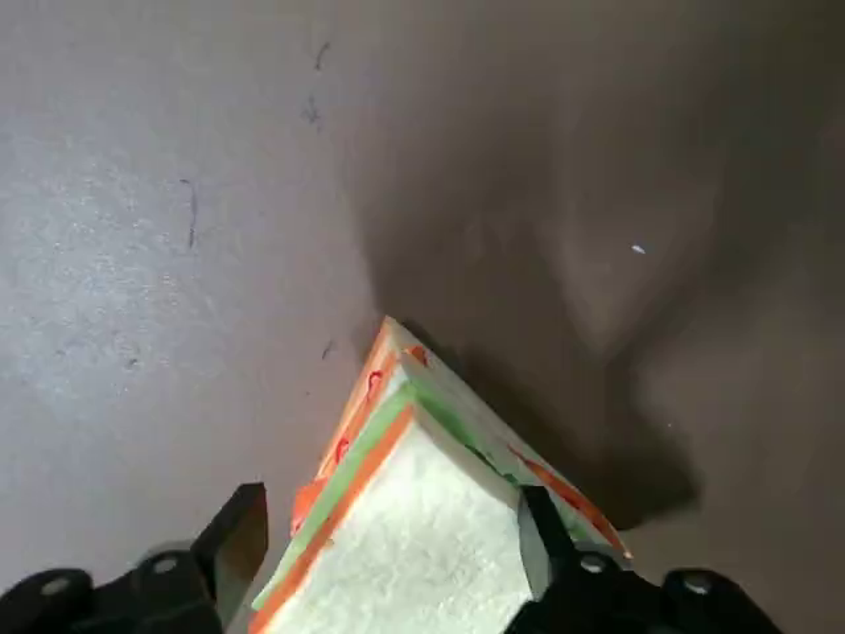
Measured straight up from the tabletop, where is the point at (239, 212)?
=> Its height is 0.000 m.
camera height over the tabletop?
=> The camera is at 0.142 m.
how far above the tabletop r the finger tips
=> The tips are 0.036 m up.
